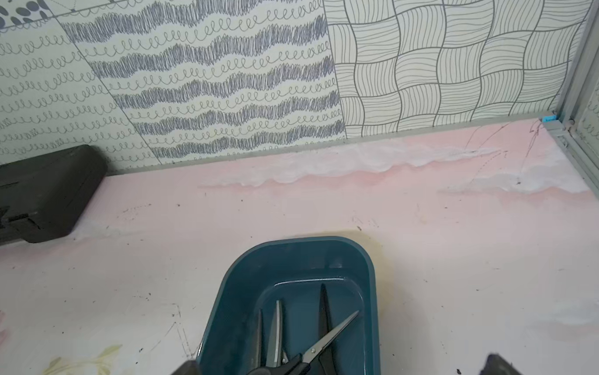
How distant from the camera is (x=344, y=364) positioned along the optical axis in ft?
0.952

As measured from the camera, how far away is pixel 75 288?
0.485m

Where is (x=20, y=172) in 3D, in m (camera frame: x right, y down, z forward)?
(-0.537, -0.023, 0.657)

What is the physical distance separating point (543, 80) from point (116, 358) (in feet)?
2.436

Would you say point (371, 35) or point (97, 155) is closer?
point (371, 35)

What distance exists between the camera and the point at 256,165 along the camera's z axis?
587 millimetres

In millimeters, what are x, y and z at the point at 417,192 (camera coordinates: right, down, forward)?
(180, 7, 426)

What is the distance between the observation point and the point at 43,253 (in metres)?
0.569

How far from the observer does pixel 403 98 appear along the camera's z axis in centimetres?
52.0

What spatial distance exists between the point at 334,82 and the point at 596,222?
42.0 centimetres

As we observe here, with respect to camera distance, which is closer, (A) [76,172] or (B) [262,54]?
(B) [262,54]

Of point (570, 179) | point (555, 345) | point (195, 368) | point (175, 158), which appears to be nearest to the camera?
point (195, 368)

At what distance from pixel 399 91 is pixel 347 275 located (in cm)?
32.6

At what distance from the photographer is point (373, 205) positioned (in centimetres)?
43.4

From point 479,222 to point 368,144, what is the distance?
23.7 centimetres

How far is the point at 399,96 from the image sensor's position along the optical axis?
0.518m

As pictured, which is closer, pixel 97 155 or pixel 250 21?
pixel 250 21

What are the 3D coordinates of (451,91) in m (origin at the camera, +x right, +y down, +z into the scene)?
(0.271, -0.159, 0.499)

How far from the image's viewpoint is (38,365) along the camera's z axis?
1.333ft

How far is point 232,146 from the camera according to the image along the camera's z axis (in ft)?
2.101

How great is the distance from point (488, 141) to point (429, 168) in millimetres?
115

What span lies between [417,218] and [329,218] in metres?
0.129

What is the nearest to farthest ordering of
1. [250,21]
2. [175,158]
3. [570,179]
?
[570,179]
[250,21]
[175,158]
